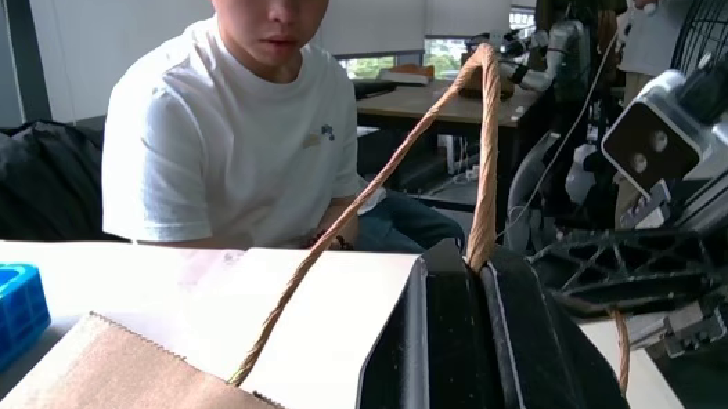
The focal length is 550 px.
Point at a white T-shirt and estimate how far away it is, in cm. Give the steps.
Position in the image: (219, 152)
Endpoints: (106, 124), (356, 141)
Apparent size = sqrt((356 - 106)^2 + (141 - 124)^2) = 251 px
True size: about 41.1 cm
Depth = focal length * true size / apparent size = 550 * 41.1 / 251 = 90.1 cm
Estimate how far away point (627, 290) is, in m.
0.19
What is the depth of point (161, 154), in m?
0.77
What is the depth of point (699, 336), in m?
0.20
